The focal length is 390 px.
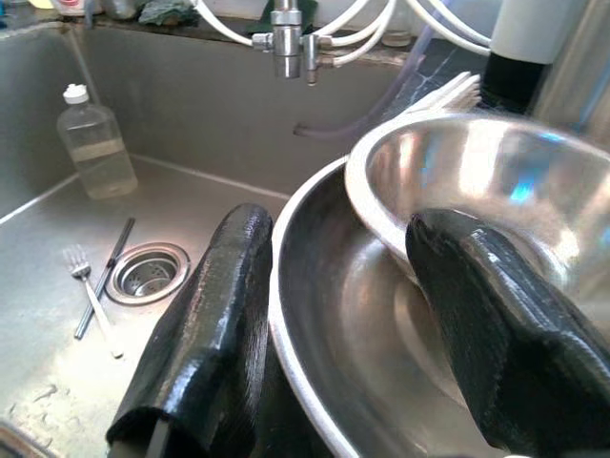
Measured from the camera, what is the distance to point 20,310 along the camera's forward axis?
435 millimetres

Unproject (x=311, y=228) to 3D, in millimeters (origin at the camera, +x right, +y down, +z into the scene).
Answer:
(4, 2, 154)

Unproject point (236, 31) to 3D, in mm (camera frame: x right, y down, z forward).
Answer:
(-77, -225, 451)

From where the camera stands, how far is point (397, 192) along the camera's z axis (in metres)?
0.167

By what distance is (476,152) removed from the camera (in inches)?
6.69

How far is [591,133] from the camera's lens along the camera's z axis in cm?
17.4

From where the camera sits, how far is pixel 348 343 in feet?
0.456

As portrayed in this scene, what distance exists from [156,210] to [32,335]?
0.223 m

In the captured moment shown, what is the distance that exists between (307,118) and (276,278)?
14.67 inches

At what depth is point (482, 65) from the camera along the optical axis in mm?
332

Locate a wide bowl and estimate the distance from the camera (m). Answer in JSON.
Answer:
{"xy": [380, 383], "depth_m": 0.130}

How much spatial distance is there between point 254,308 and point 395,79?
364mm

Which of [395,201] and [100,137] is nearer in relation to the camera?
[395,201]

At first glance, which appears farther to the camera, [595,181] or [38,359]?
[38,359]

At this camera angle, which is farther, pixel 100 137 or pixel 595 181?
pixel 100 137

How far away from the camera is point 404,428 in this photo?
0.117m

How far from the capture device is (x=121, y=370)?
0.378 m

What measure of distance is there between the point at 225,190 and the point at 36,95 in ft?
0.967
